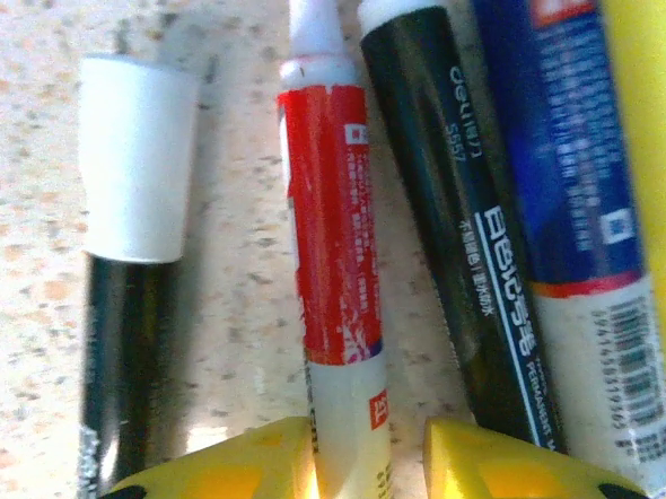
<question>Suppose a caption reads 'the blue marker at (564, 147) appears on the right side of the black marker at (452, 226)'. Is the caption in error?</question>
<answer>no</answer>
<question>Would a block dropped immediately to the image-left of the blue marker at (564, 147) crowd the space between the blue marker at (564, 147) and the white cap at (136, 158)?</question>
<answer>yes</answer>
<question>Picture this frame reflected across its vertical center line. On which side of the white cap at (136, 158), right or left, does the black marker at (452, 226) land?</question>
<answer>left</answer>
